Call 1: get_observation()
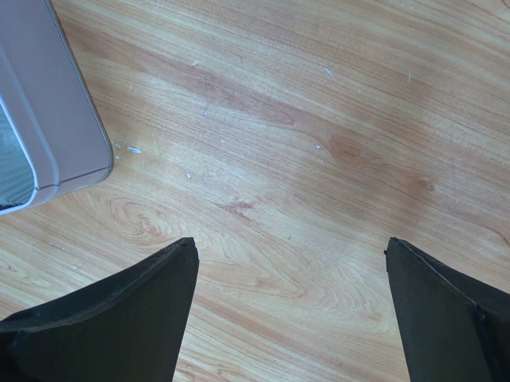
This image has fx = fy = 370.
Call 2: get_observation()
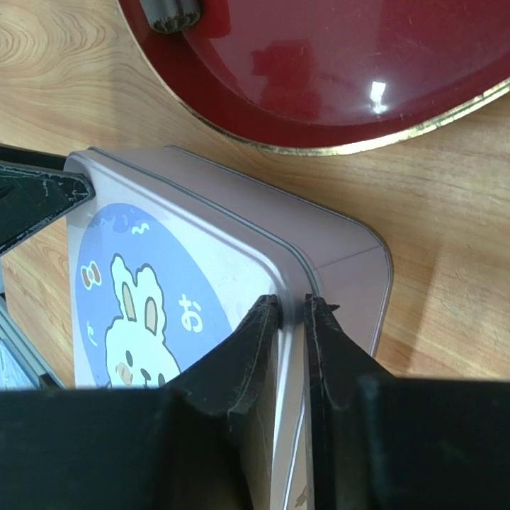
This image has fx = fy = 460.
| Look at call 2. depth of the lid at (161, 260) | 8 in. |
